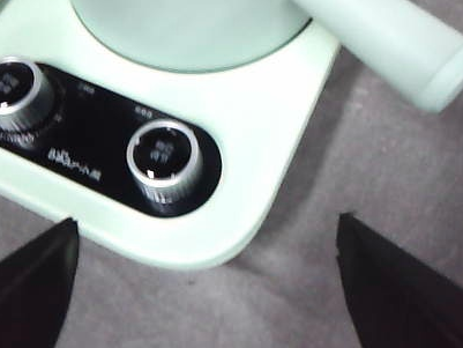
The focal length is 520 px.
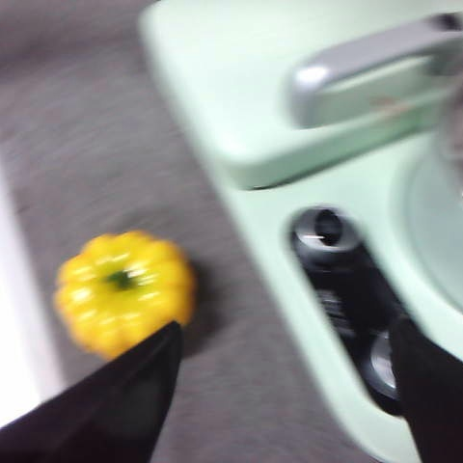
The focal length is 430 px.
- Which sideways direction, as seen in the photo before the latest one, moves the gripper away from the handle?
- Left
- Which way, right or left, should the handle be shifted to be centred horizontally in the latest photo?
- Left
